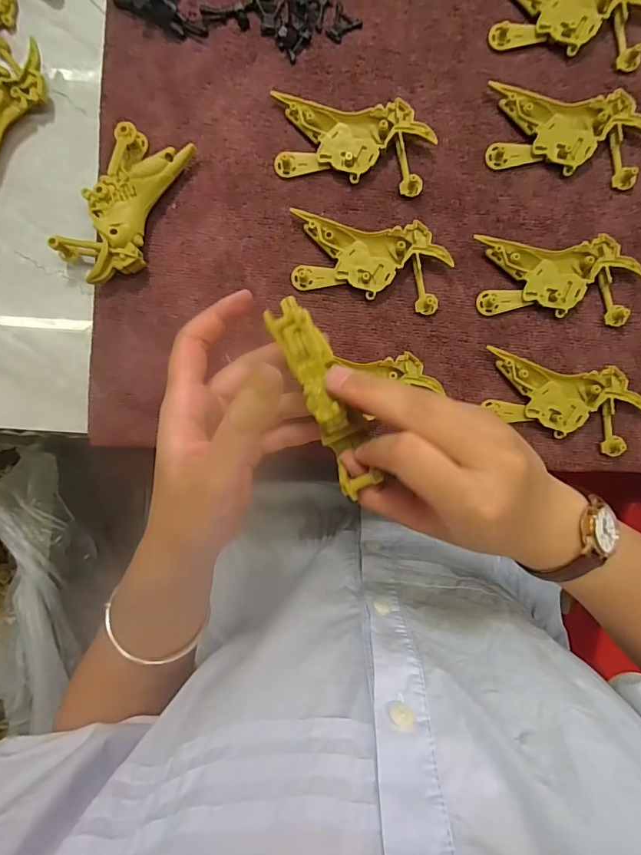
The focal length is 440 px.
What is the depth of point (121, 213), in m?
0.266
